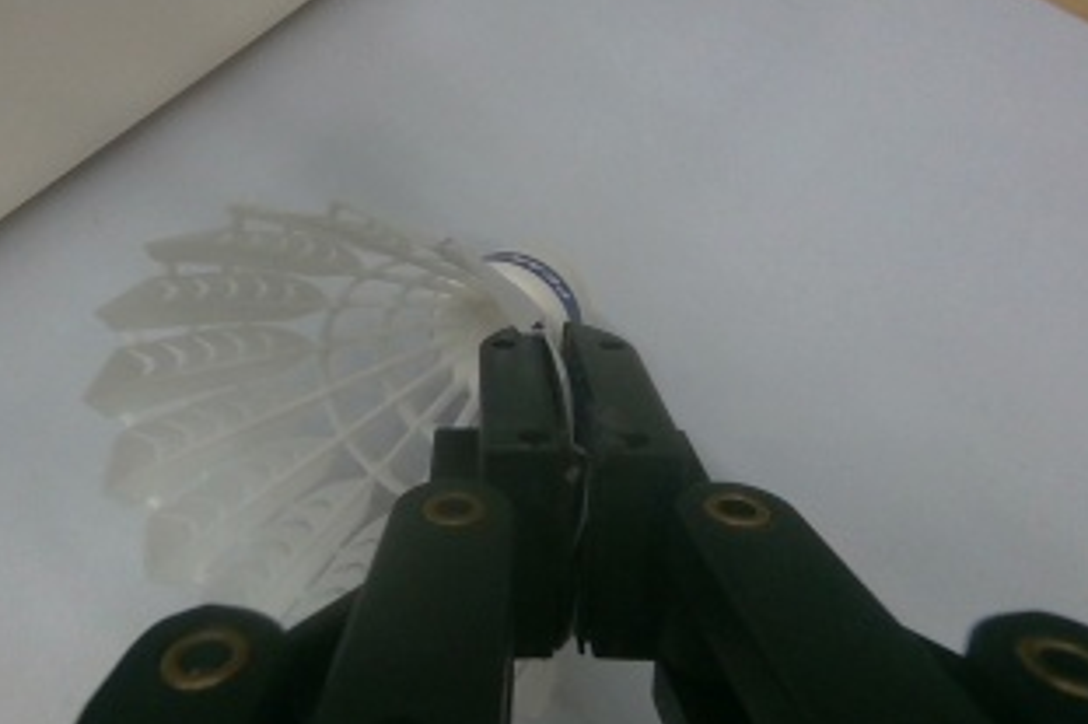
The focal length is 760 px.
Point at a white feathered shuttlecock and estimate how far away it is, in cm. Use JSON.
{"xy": [260, 403], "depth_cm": 14.6}
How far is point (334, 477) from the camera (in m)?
0.141
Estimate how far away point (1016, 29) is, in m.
0.213
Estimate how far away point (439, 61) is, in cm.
19.0
